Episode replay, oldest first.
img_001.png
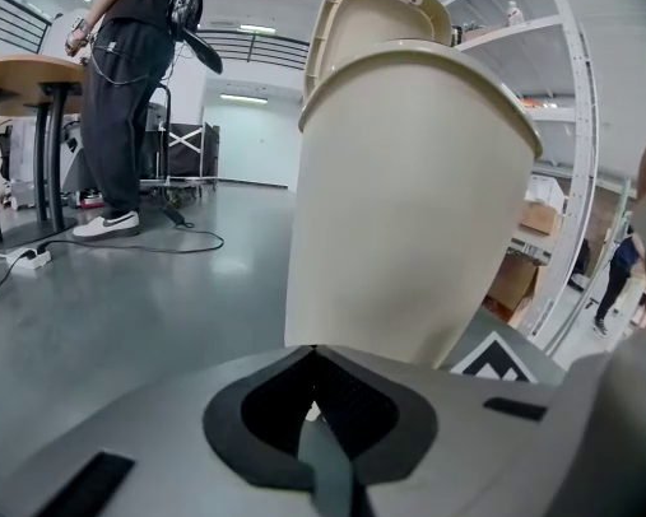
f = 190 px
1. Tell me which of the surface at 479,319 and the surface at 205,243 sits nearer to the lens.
the surface at 479,319
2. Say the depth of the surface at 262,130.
408.5cm
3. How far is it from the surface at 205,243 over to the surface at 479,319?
100.5cm
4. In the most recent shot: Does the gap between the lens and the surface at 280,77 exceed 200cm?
yes
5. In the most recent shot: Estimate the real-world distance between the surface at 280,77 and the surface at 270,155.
185.4cm
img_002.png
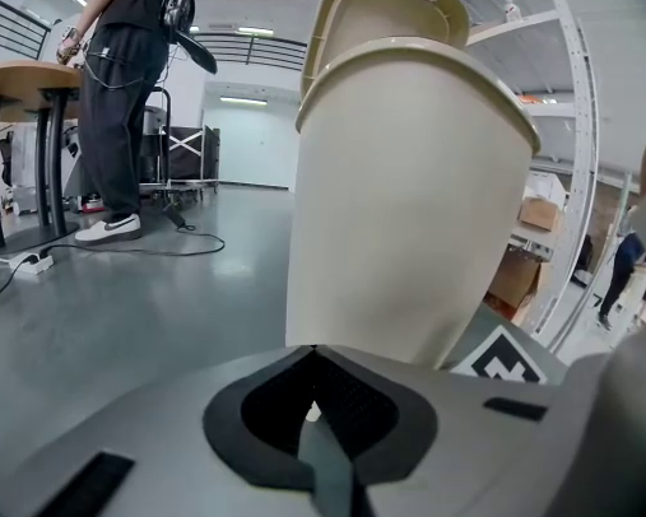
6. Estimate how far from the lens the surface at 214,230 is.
87.7cm
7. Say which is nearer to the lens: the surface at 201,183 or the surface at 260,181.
the surface at 201,183
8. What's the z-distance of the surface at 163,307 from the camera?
34.6cm
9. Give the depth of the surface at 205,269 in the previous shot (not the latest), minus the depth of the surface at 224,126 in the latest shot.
-321.9cm
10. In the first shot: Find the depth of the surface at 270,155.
439.0cm
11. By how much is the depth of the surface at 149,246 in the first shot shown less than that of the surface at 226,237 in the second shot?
25.9cm
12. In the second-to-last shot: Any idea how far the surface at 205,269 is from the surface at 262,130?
493.2cm
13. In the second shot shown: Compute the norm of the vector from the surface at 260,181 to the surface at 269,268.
466.5cm
